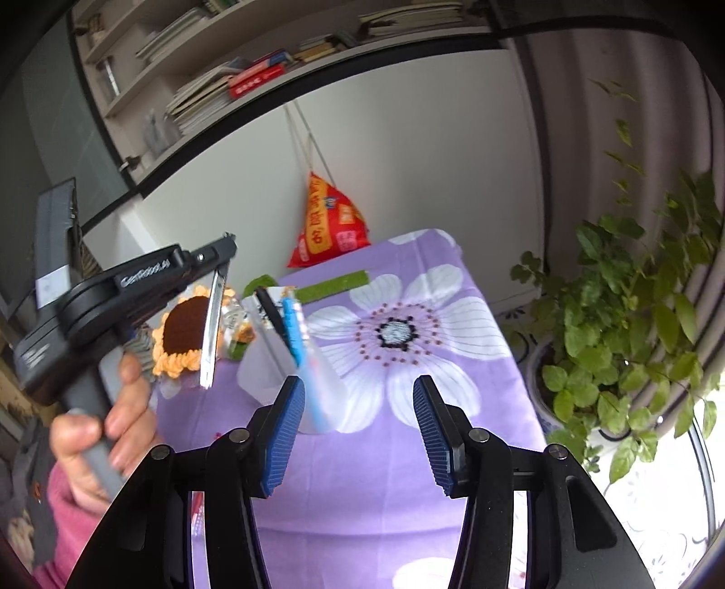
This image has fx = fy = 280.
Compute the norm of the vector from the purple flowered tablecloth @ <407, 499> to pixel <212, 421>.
27.2 cm.
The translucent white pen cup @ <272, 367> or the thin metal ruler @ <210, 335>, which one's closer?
The thin metal ruler.
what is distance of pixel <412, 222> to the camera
66.4 cm.
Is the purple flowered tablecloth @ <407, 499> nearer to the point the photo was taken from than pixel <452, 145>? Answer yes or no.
Yes.
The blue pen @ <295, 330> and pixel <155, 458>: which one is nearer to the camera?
Pixel <155, 458>.
